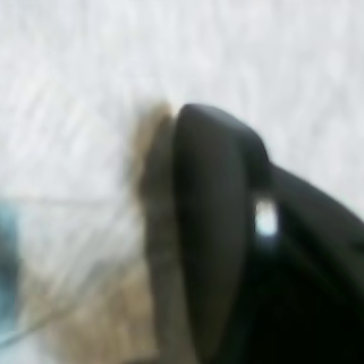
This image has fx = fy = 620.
Question: What is the distance between the surface at (86, 233) and the surface at (175, 88), measured point to point? (in inches) Just the number.
Answer: 1.2

Question: What's the range from the camera to the surface at (200, 175)? (in inches) Just the number.
Answer: 3.9

Question: Taking depth into account, what's the distance between the surface at (184, 268) and the surface at (350, 179)? (in inches) Just the number.
Answer: 1.4

Question: depth of the surface at (184, 268)
(in inches) Just the number.
Answer: 4.7

Question: What distance is the surface at (86, 233) from the camera at? (in inches) Just the number.
Answer: 4.5

Question: Next, the distance between the surface at (218, 273) and the surface at (169, 228). (in inches) Just the number.
Answer: 1.1

Question: How far does the surface at (175, 88) lie from the point of view of this shot? (in inches) Just the number.
Answer: 4.6

Question: which of the surface at (350, 179) and the surface at (218, 273) does the camera see from farther away
Answer: surface at (350, 179)

